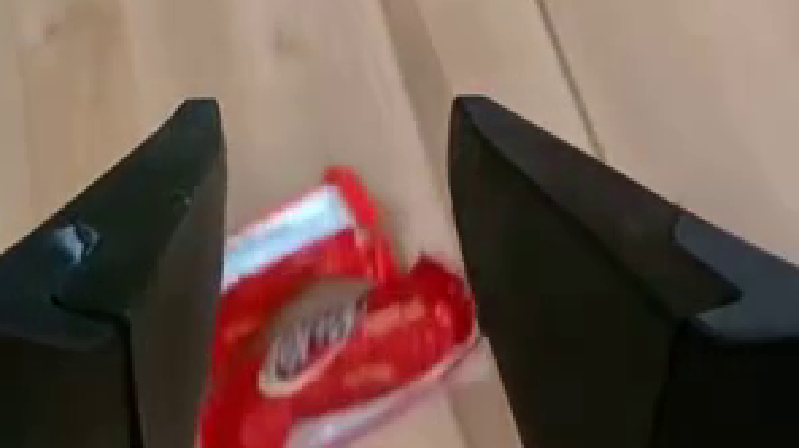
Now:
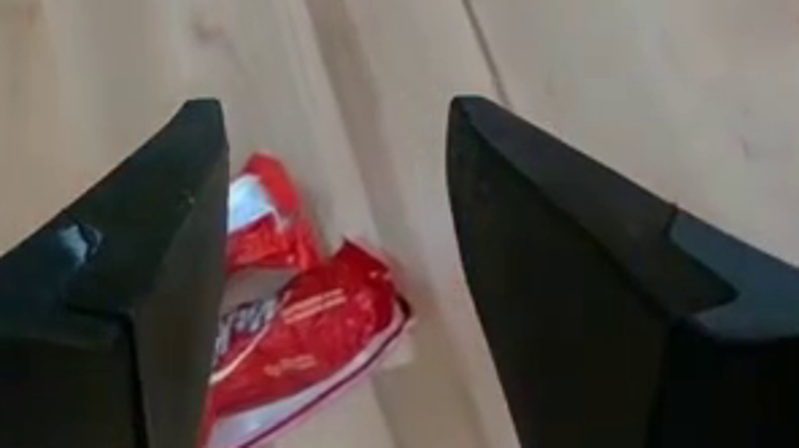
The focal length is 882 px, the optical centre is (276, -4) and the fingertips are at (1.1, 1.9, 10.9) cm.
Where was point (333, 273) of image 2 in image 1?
[410, 286]
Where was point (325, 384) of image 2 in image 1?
[401, 393]
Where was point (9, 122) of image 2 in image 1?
[91, 129]
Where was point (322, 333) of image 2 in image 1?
[400, 344]
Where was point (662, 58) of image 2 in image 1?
[748, 81]
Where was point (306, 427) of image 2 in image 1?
[381, 434]
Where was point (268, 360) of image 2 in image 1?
[347, 369]
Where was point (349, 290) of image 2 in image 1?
[427, 303]
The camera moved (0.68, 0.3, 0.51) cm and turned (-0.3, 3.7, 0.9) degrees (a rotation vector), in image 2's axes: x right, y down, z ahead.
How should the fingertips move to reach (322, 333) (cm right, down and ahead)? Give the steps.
Same point in image 1: (400, 344)
Lens distortion: small
Without the rotation = (400, 344) rotated by (0.3, -3.7, -0.9) degrees = (348, 335)
Parallax in x = 348 - 322 = 26 px
Pixels from centre = 348 - 276 = 72 px
Depth = (focal length · move right - pixels from centre · move ahead) / parallax = (882 · 0.68 - 72 · 0.51) / 26 = (599.76 - 36.72) / 26 = 563.04 / 26 = 21.7 cm
Right of the camera = (x - centre x) · depth / focal length = (322 - 276) · 21.7 / 882 = 1.1 cm
Down from the camera = (y - centre y) · depth / focal length = (333 - (-4)) · 21.7 / 882 = 8.3 cm
Offset = (right, down, depth) - fingertips = (1.1, 8.3, 21.7) - (1.1, 1.9, 10.9) = (0.0, 6.4, 10.8) cm
Between the fingers? no
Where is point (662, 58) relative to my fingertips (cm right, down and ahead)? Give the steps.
Same point in image 1: (748, 81)
Lens distortion: small, but the parallax is too slight for a reliable depth
Estimated depth ≈ 22.6 cm
Right of the camera = (x - centre x) · depth / focal length = (662 - 276) · 22.6 / 882 = 9.9 cm
Down from the camera = (y - centre y) · depth / focal length = (58 - (-4)) · 22.6 / 882 = 1.6 cm
Offset = (right, down, depth) - fingertips = (9.9, 1.6, 22.6) - (1.1, 1.9, 10.9) = (8.8, -0.3, 11.7) cm
Between the fingers? no
